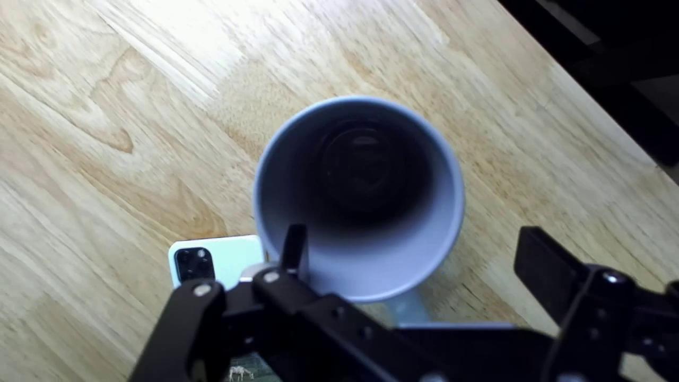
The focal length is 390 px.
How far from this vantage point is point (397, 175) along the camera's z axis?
0.27 metres

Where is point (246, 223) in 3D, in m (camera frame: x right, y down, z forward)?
(-0.072, 0.023, 0.297)

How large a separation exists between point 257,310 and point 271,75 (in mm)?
203

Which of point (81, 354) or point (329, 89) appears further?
point (81, 354)

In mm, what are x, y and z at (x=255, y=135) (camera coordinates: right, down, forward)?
(-62, -42, 284)

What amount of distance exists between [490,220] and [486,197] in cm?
1.7

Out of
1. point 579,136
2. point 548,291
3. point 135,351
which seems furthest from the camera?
point 135,351

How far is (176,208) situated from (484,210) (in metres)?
0.23

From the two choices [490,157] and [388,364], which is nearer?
[388,364]

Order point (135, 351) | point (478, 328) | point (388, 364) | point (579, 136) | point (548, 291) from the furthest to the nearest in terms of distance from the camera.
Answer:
point (135, 351) → point (579, 136) → point (548, 291) → point (478, 328) → point (388, 364)

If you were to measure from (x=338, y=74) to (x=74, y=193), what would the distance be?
225mm

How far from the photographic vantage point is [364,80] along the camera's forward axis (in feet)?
0.89

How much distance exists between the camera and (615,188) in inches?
10.57

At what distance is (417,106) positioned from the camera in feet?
0.89

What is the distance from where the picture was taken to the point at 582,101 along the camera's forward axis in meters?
0.26

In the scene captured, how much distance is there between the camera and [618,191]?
269 millimetres

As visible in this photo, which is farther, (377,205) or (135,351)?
(135,351)

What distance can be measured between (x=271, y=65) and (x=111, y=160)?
143mm

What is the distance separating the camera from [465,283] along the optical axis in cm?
29.0

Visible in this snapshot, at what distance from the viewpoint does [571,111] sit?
262 mm

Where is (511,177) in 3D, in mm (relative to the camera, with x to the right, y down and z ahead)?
(120, -11, 273)

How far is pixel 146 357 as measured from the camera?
8.3 cm

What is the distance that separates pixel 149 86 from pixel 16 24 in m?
0.11
